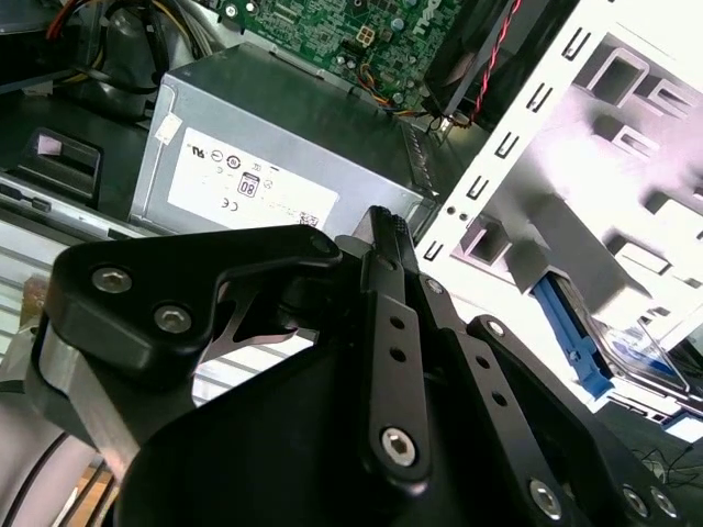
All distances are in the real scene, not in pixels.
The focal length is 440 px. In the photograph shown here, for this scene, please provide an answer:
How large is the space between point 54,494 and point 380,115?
17.62 inches

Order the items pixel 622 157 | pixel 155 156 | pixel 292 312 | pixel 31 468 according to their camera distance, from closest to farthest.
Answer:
pixel 292 312 < pixel 155 156 < pixel 622 157 < pixel 31 468

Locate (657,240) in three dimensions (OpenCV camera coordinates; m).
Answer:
(0.279, -0.018, 0.391)

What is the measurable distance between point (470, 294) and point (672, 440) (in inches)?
78.35

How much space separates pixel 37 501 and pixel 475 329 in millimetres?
456

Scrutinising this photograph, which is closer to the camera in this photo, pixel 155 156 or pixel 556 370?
pixel 155 156

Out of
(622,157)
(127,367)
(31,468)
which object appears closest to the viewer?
(127,367)

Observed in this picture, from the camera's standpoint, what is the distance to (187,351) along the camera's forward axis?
6.9 cm

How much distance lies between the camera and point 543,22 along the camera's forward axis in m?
0.170

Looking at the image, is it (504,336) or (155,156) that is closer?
(504,336)

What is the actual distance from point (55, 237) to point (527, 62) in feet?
0.778

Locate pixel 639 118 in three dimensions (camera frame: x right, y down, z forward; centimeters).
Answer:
(22.5, -11.2, 33.5)

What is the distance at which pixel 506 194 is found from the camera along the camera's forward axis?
14.78 inches

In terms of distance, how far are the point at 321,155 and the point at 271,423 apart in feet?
0.516

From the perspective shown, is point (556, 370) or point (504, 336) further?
point (556, 370)

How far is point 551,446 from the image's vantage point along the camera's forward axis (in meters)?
0.091

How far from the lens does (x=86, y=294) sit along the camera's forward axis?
69mm

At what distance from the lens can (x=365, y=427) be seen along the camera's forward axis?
63 millimetres

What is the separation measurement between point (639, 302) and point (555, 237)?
0.322 feet

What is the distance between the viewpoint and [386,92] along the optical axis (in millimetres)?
322

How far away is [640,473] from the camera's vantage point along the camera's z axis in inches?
3.21

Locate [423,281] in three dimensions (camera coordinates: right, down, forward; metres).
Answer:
(0.021, 0.006, 0.124)

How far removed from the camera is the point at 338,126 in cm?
24.4
